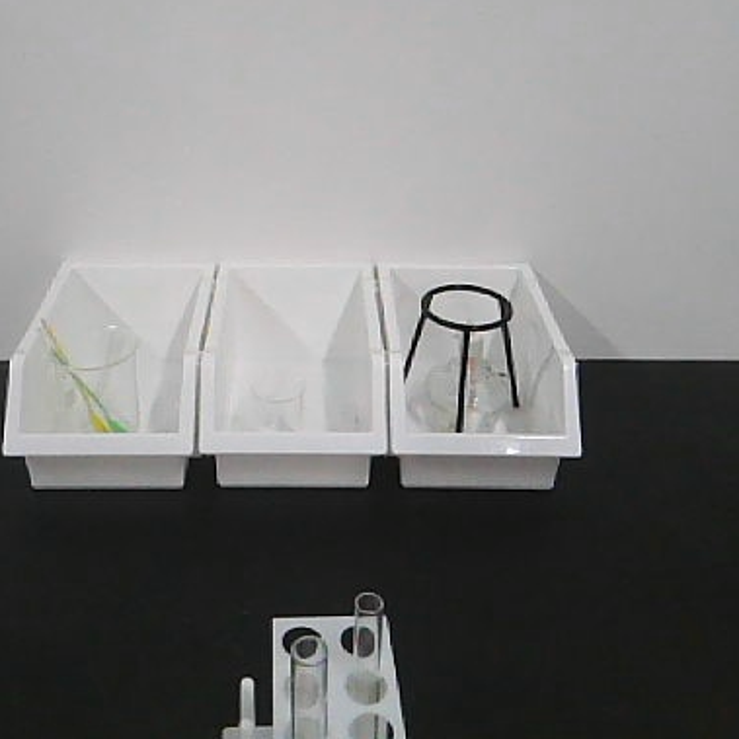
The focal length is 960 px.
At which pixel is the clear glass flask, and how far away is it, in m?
(486, 373), 0.877 m
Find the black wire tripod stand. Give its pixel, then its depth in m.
(498, 324), 0.972 m
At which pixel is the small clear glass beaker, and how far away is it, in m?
(279, 394), 0.932 m
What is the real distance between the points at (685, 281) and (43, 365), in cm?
63.8
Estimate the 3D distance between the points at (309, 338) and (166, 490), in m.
0.240
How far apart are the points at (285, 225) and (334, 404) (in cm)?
18.3
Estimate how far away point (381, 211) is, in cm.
94.4
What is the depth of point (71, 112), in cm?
89.8
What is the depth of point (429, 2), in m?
0.860
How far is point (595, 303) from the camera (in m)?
0.986
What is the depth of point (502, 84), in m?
0.891
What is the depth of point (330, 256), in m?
0.966
